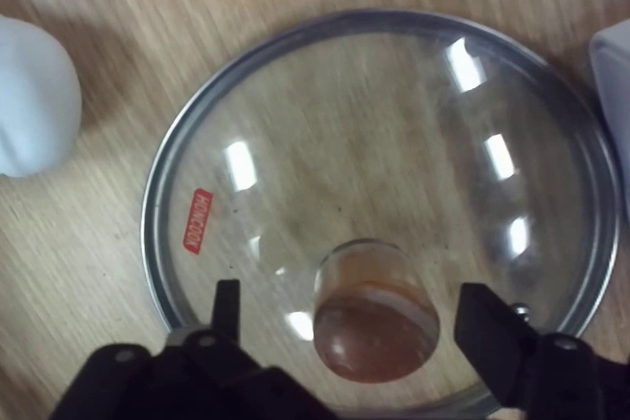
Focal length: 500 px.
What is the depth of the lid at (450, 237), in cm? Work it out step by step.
True size ~ 17.8 cm
Endpoints: (185, 107), (594, 308)
Apparent size = sqrt((594 - 185)**2 + (308 - 107)**2) = 456 px
Distance from the camera = focal length * true size / apparent size = 500 * 17.8 / 456 = 19.5 cm
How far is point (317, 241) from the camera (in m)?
0.205
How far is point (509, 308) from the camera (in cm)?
13.9
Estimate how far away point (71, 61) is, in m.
0.175
